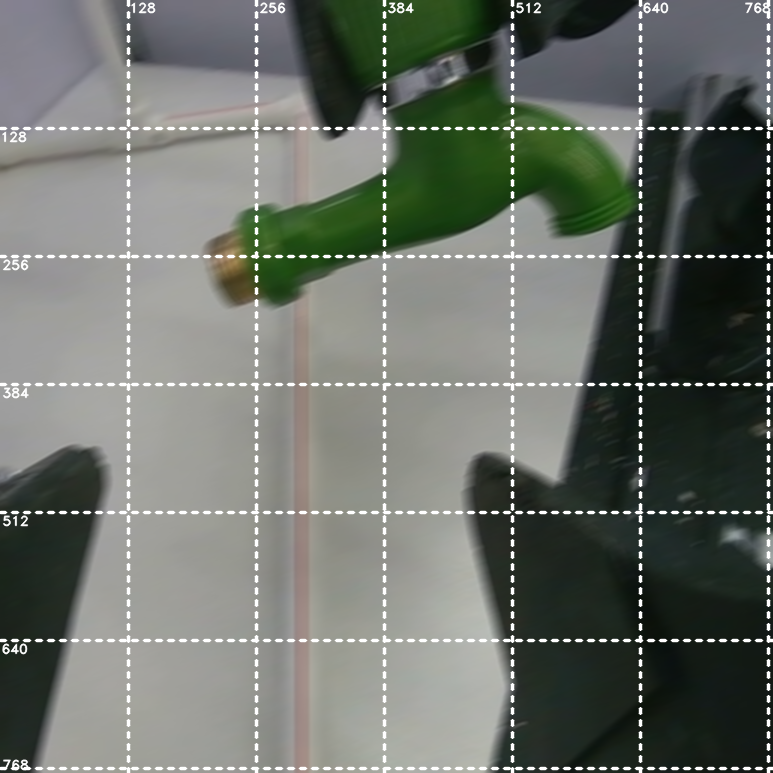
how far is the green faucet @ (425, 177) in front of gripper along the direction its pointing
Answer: 5.3 cm.
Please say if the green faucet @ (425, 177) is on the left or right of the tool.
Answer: Right.
